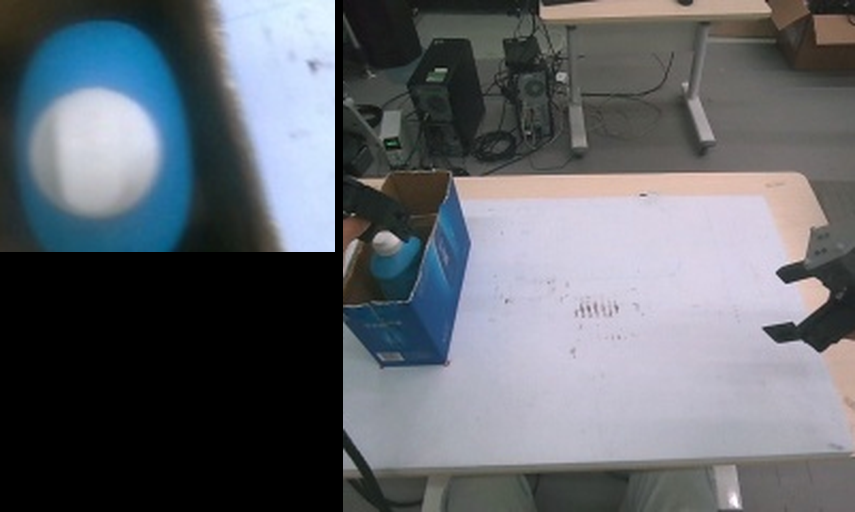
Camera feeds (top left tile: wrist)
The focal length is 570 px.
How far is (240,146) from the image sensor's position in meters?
0.18

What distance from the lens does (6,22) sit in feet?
0.70

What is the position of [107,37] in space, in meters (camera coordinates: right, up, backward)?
(-0.020, 0.029, -0.190)

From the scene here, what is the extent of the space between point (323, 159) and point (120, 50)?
0.604 feet

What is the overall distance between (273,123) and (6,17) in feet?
0.58

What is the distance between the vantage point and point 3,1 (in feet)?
0.65

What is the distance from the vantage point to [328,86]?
1.108ft

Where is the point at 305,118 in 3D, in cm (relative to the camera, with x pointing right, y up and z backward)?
(7.8, 0.4, -33.5)

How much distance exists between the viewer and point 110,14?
239 mm

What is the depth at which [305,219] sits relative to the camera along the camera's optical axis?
0.33 m

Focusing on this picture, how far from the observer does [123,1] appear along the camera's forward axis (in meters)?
0.23

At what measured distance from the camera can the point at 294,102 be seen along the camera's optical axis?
33.6 centimetres

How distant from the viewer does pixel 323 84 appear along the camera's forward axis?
33.8cm

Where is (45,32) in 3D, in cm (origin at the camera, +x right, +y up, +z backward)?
(-5.1, 3.9, -23.3)
